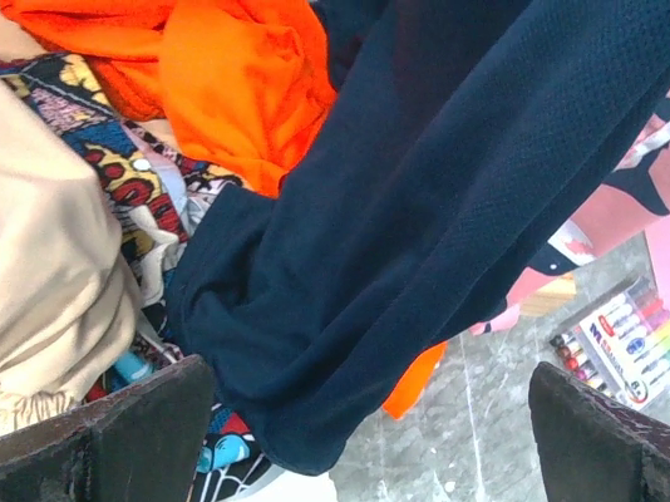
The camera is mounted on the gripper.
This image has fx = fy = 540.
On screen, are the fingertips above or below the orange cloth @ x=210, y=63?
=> Below.
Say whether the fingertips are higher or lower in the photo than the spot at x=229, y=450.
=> Higher.
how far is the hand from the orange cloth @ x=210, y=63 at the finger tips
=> Approximately 30.4 centimeters.
